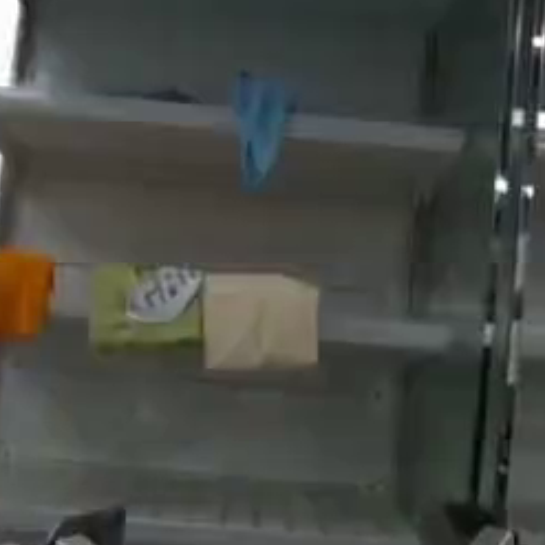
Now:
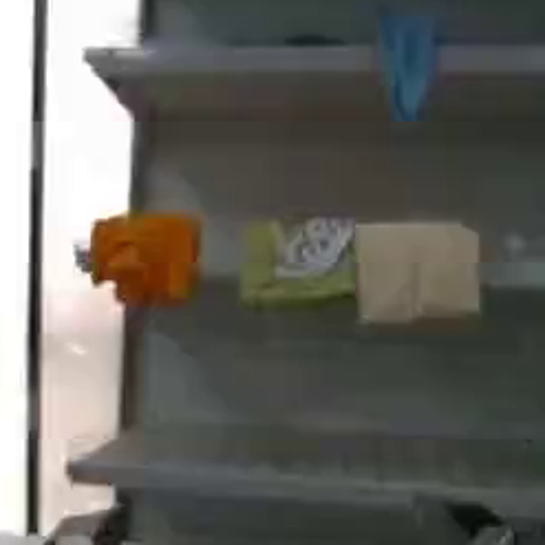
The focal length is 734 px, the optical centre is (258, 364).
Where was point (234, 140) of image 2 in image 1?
[102, 184]
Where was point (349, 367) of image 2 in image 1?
[203, 411]
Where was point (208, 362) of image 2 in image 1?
[63, 401]
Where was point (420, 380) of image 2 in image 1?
[270, 426]
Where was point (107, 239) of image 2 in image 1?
out of view
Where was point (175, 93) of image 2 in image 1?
[41, 135]
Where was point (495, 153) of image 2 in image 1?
[347, 216]
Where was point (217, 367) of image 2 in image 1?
[72, 406]
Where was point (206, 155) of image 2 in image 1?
[72, 196]
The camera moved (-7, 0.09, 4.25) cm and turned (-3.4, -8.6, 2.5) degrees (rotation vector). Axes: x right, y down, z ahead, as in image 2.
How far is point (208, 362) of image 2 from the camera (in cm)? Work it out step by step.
In image 1: (63, 401)
Lens distortion: small
With the camera's turn undone = (63, 401) rotated by (3.4, 8.6, -2.5) degrees = (178, 363)
Disparity in x = 178 - 208 = -30 px
Pixels from centre = 178 - 258 = -80 px
Depth = (focal length * move right - pixels from centre * move ahead) / disparity = (734 * (-7) - (-80) * 4.25) / (-30) = (-5138 - (-340)) / (-30) = -4798 / (-30) = 159.9 cm
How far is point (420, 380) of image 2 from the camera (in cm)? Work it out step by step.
In image 1: (270, 426)
Lens distortion: small
With the camera's turn undone = (270, 426) rotated by (3.4, 8.6, -2.5) degrees = (383, 380)
Disparity in x = 383 - 420 = -37 px
Pixels from centre = 383 - 258 = 125 px
Depth = (focal length * move right - pixels from centre * move ahead) / disparity = (734 * (-7) - 125 * 4.25) / (-37) = (-5138 - 531.25) / (-37) = -5669.25 / (-37) = 153.2 cm
